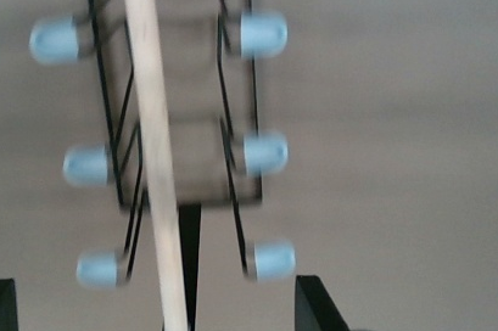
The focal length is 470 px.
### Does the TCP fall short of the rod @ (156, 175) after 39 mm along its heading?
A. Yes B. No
A

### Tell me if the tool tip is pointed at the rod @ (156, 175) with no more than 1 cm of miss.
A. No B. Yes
A

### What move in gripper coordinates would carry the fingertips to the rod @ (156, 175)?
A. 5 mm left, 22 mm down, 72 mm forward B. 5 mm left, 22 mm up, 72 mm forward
B

